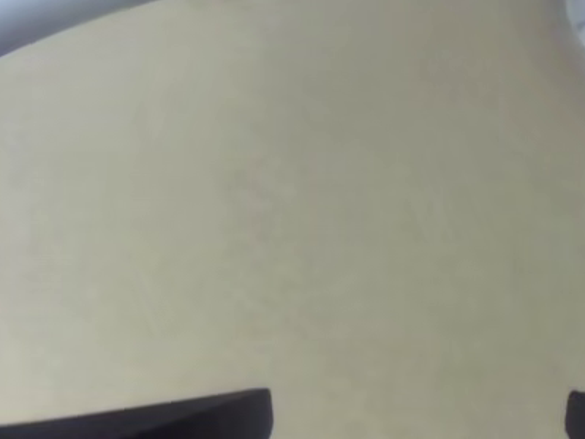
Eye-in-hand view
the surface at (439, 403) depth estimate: 22.0 cm.
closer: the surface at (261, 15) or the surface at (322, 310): The surface at (322, 310).
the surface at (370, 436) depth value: 21.0 cm.
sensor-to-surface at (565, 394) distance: 22.8 cm.
